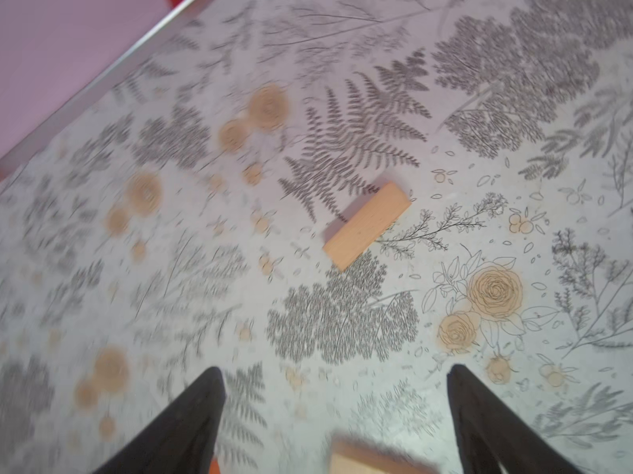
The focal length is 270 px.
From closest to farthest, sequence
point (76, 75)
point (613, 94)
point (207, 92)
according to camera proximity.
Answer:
point (613, 94) < point (207, 92) < point (76, 75)

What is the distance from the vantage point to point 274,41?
0.786 feet

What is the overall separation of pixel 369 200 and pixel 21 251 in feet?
1.264

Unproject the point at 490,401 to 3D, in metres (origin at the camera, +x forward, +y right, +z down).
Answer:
(0.074, 0.050, 0.044)

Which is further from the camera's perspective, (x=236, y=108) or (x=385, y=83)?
(x=236, y=108)

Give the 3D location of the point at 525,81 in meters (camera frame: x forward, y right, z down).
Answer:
(0.190, 0.159, -0.110)

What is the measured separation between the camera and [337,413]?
231 mm

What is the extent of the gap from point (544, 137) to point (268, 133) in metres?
0.221

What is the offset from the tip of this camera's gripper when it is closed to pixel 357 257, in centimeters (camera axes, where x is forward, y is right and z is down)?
(12.9, 2.8, -3.3)

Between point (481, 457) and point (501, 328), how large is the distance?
15.3 cm

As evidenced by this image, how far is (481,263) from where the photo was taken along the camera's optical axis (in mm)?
200

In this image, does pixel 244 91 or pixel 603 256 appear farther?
pixel 244 91

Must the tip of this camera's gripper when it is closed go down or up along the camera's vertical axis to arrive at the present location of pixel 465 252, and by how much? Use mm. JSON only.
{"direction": "up", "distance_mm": 37}

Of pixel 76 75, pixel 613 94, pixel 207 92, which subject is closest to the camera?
pixel 613 94

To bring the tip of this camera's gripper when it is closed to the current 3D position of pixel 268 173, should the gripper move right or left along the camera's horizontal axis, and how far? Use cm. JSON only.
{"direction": "left", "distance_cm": 5.0}

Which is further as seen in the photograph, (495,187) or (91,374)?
(91,374)

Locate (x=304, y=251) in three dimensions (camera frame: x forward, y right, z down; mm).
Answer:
(236, -10, 12)

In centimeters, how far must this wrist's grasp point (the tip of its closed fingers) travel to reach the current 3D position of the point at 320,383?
15.6

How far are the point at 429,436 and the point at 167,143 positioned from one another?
13.32 inches

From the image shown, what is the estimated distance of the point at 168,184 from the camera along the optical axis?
269mm

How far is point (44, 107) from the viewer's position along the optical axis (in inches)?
12.02

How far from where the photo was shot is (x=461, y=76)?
201 mm

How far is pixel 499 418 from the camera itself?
6.7cm

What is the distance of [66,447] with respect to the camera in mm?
308

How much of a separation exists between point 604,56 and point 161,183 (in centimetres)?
37.9

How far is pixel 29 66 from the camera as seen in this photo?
28.2 centimetres

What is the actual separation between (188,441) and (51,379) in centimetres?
34.9
